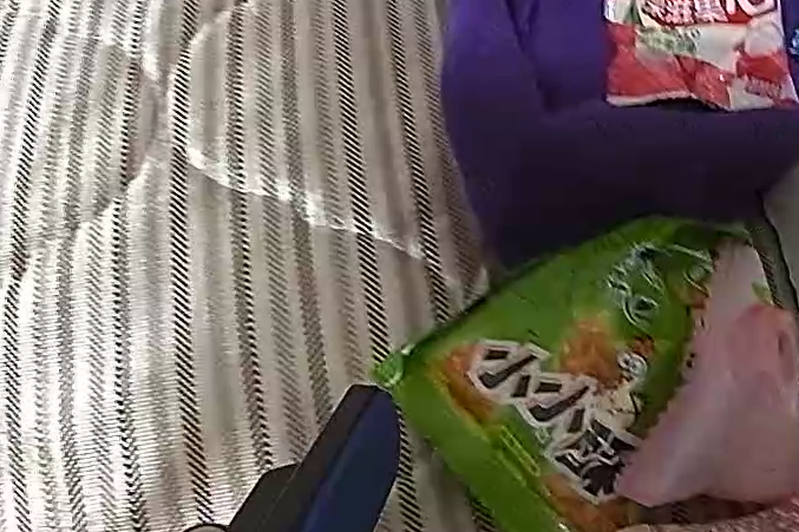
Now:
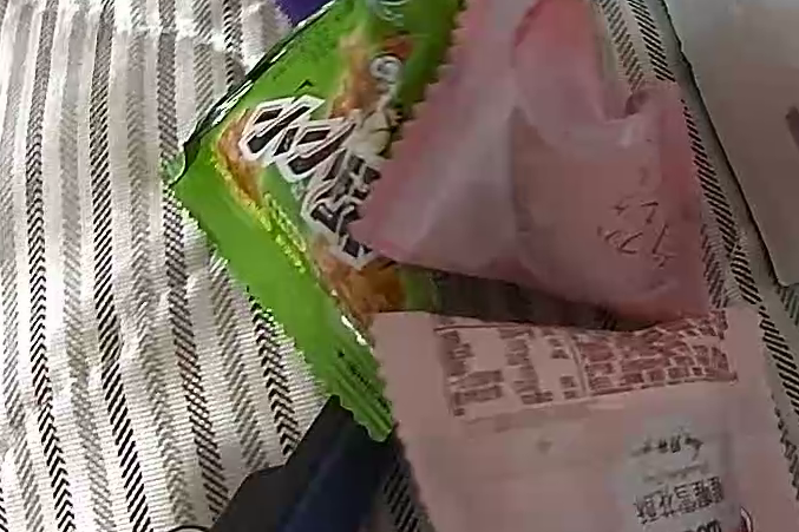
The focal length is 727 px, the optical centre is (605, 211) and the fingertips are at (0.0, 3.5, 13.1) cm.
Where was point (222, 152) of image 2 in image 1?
[444, 373]
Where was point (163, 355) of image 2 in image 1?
out of view
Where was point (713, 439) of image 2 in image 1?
out of view
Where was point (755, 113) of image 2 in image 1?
out of view
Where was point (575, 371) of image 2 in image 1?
out of view
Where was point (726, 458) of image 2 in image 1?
out of view
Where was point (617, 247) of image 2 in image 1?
[769, 471]
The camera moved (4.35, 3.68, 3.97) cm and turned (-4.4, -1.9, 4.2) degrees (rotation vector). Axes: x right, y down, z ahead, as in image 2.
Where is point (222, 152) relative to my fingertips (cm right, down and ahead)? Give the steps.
In image 1: (444, 373)
Lens distortion: too large to triangulate
Depth: about 11.5 cm
Right of the camera: about -6.7 cm
Down from the camera: about -1.0 cm
From the fingertips = (right, down, depth) - fingertips = (-6.7, -1.0, 11.5) - (0.0, 3.5, 13.1) = (-6.7, -4.5, -1.6) cm
Would the fingertips close on that exact spot? no
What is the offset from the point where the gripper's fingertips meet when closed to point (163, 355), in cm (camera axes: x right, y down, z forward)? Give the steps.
In image 1: out of view, so can't triangulate
Depth: about 11.2 cm
Right of the camera: about -8.0 cm
Down from the camera: about 2.6 cm
From the fingertips = (right, down, depth) - fingertips = (-8.0, 2.6, 11.2) - (0.0, 3.5, 13.1) = (-8.0, -0.9, -1.9) cm
Would the fingertips close on that exact spot? no
